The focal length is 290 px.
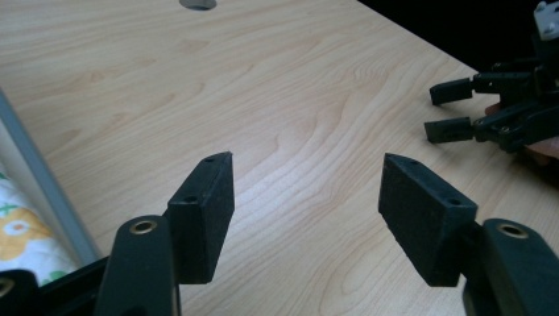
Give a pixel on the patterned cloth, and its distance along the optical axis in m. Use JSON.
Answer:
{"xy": [17, 240], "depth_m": 0.142}

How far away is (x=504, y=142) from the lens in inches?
9.21

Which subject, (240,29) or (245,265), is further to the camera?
(240,29)

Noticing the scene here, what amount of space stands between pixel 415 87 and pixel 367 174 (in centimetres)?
16.7

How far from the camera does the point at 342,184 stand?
238mm

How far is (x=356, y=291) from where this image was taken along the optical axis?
0.621 feet

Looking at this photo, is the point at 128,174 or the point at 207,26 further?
the point at 207,26

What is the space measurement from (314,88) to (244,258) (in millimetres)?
197

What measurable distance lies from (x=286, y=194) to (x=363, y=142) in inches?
3.89

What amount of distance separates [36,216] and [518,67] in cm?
40.3

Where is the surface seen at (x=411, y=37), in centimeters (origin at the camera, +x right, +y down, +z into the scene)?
(20.3, -18.3, 43.1)

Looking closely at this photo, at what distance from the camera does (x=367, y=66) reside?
357 millimetres

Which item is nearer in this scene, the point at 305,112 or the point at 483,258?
the point at 483,258

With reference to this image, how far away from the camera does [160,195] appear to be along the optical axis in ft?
0.68

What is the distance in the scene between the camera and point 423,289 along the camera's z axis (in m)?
0.20

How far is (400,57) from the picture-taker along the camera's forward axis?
0.39m

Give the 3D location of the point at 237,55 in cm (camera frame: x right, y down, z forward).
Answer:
(-4.6, -11.6, 32.5)

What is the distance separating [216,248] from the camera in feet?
0.26
